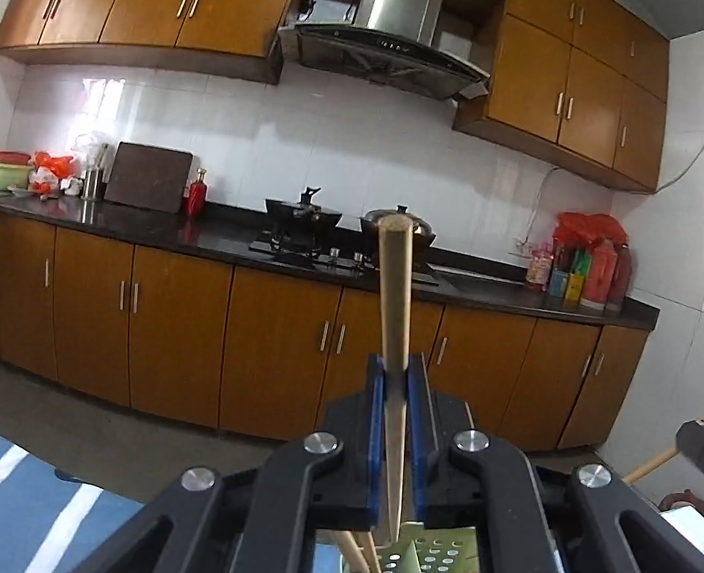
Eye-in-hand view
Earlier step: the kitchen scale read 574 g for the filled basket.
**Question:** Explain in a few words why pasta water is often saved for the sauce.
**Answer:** Its starch helps thicken and bind sauce.

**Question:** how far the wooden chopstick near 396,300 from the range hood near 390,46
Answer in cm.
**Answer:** 152

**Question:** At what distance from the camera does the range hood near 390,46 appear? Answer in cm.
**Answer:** 131

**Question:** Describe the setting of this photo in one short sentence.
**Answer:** It is a kitchen with wooden cabinets, a dark countertop and white tiled walls.

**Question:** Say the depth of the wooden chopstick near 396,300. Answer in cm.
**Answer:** 10

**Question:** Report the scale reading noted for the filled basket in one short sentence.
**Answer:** The scale read 574 g for the filled basket.

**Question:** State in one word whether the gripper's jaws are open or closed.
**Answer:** Closed

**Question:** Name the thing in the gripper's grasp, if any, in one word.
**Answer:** Stick

